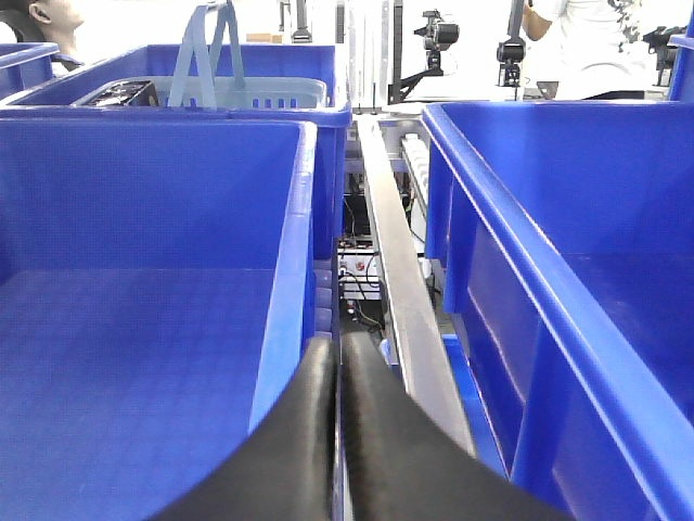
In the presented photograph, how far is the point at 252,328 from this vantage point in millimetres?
462

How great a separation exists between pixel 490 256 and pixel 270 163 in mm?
229

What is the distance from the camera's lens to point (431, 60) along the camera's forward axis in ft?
7.42

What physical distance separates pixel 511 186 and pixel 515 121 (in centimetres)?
6.9

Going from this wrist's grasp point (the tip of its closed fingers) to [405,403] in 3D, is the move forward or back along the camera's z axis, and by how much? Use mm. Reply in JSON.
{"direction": "back", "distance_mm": 33}

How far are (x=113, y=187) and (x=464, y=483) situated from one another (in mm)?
505

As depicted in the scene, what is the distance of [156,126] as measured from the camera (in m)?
0.49

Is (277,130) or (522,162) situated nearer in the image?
(277,130)

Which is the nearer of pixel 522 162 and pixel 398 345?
pixel 398 345

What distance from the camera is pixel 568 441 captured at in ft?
0.80

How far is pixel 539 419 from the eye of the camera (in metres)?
0.26

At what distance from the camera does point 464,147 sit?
16.26 inches

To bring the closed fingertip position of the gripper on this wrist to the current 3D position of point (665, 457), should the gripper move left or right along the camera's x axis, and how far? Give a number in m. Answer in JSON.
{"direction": "right", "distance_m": 0.094}

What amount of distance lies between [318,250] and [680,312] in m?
0.35

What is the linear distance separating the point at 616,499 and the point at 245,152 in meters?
0.39

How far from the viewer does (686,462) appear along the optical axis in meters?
0.15

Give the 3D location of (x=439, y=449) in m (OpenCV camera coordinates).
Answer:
(0.015, 0.030, 0.074)

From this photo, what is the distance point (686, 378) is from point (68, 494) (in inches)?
17.59

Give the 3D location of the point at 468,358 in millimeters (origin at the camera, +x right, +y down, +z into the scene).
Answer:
(106, 97, 419)

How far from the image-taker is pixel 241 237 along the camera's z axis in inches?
20.98

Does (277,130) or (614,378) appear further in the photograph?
(277,130)

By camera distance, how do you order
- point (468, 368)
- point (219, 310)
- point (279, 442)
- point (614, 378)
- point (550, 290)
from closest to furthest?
point (279, 442)
point (614, 378)
point (550, 290)
point (468, 368)
point (219, 310)

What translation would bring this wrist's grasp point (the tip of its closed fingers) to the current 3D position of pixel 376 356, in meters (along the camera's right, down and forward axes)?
(0.008, -0.006, -0.016)

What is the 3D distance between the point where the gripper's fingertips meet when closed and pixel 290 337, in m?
0.10

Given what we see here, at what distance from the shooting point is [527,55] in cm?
196.9

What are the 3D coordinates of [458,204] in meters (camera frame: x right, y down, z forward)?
(0.099, -0.025, 0.425)

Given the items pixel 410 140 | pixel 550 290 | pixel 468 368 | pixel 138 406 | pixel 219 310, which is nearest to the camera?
pixel 550 290
